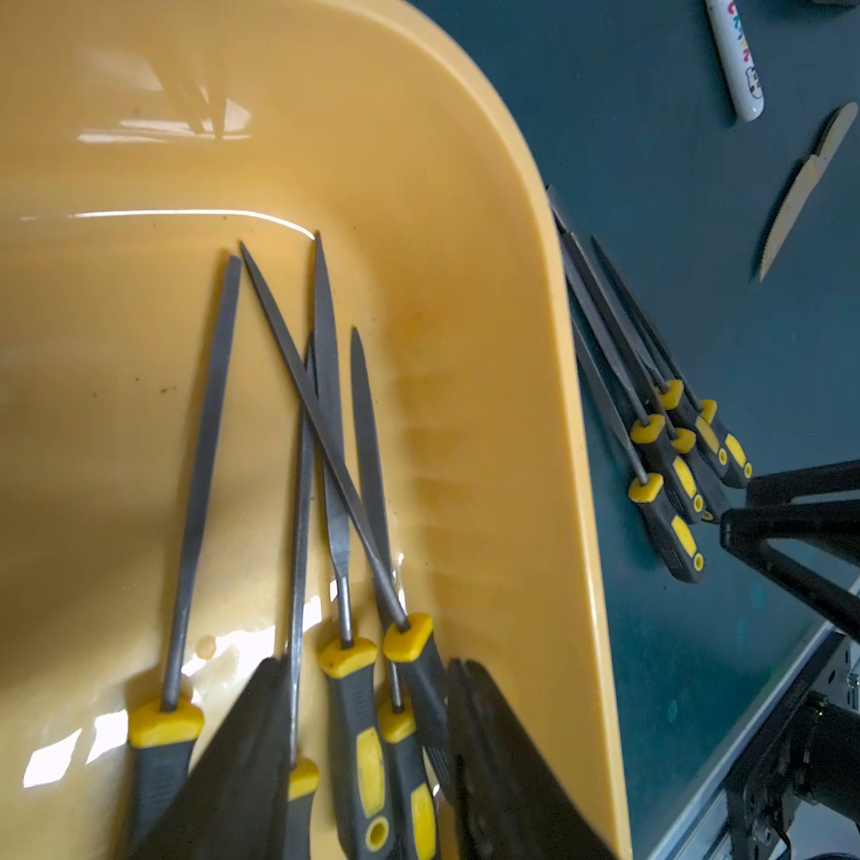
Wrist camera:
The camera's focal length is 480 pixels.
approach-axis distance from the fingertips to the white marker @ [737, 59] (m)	0.26
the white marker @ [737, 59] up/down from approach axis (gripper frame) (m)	0.13 up
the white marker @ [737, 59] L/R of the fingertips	right
